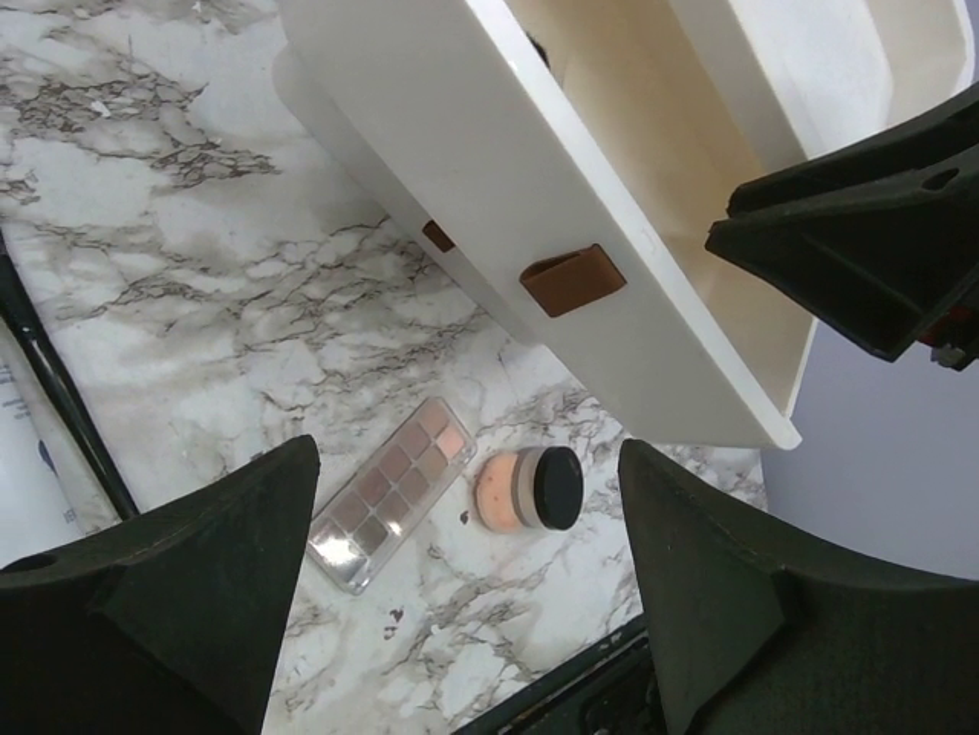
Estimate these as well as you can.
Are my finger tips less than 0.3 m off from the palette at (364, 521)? Yes.
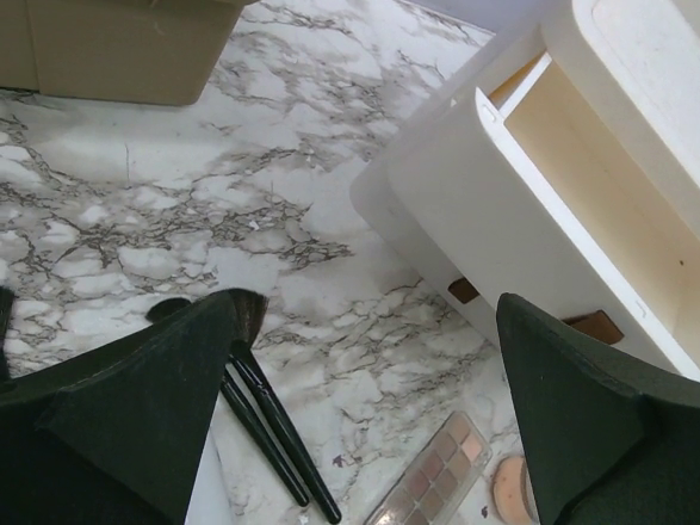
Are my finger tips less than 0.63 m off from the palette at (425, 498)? Yes.
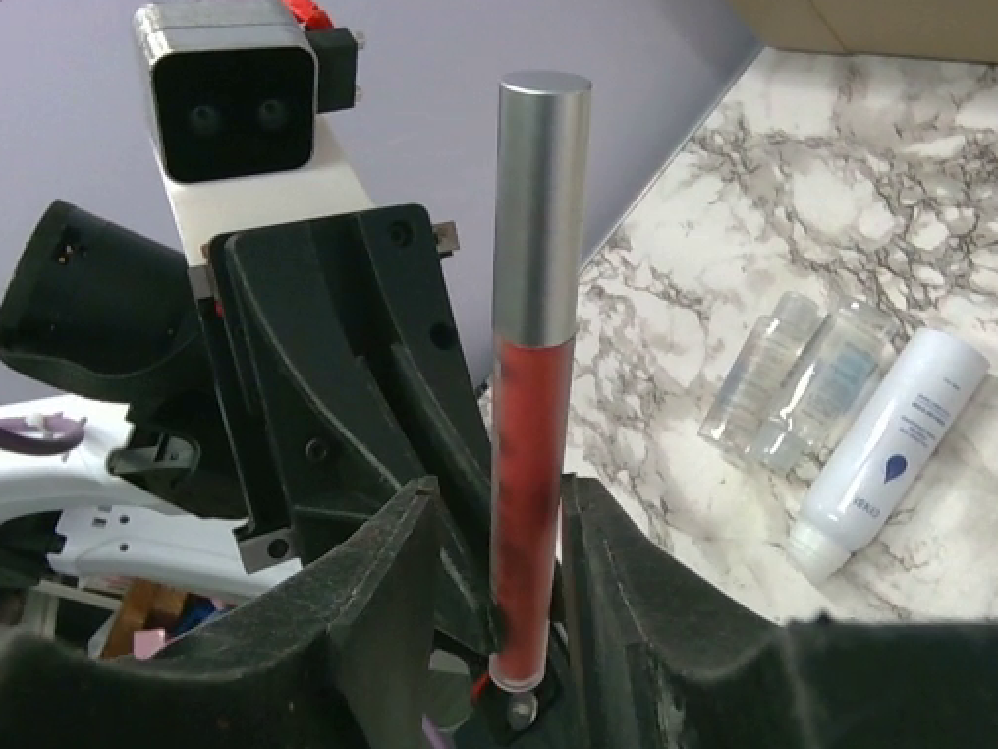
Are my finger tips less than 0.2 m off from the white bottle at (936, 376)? No.
